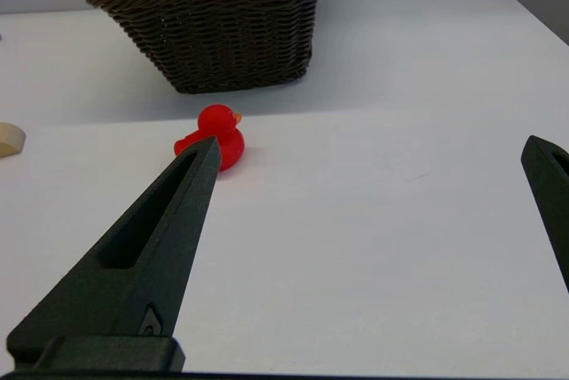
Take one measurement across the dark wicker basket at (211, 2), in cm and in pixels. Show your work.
True size ≈ 16.3 cm
Edge pixels: (112, 18), (314, 18)
Size in pixels = 314 - 112 = 202 px
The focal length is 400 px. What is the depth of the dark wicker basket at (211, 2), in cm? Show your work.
Distance from the camera = focal length · true size / size in pixels = 400 · 16.3 / 202 = 32.3 cm
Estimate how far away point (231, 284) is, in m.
0.21
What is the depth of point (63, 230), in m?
0.25
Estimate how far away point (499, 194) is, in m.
0.26
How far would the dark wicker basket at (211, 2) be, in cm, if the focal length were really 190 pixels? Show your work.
Distance from the camera = focal length · true size / size in pixels = 190 · 16.3 / 202 = 15.3 cm
